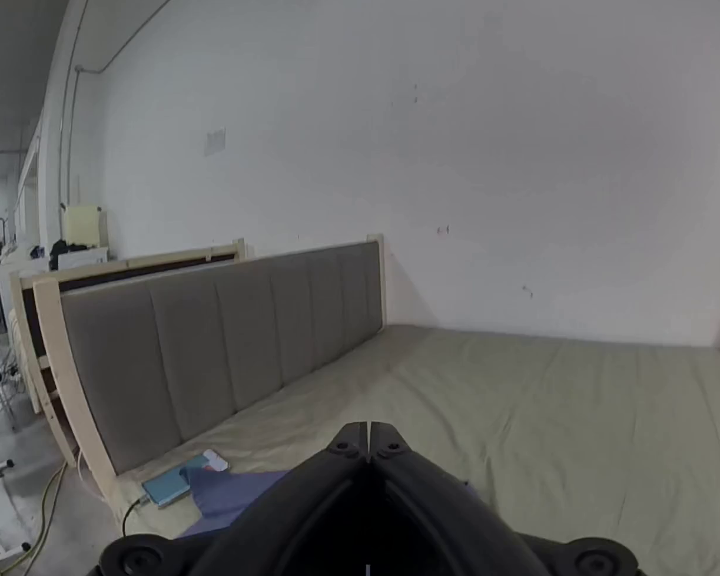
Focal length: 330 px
(1) How much extra depth does the spot at pixel [154, 22] have over the spot at pixel [247, 35]?
Solution: 1.7 feet.
(2) Please give distance of the spot at pixel [601, 295] from the spot at pixel [476, 315].
Solution: 1.6 feet.
(3) Which one is less deep in the scene, the spot at pixel [520, 493] or the spot at pixel [476, 315]?
Solution: The spot at pixel [520, 493].
(4) Depth to the spot at pixel [474, 209], please.
Solution: 3.9 feet.
(5) For this image, determine the depth of the spot at pixel [286, 211].
Solution: 5.3 feet.
(6) Judge whether the spot at pixel [601, 295] lies more than 2 feet away from the camera. Yes or no?
Solution: Yes.
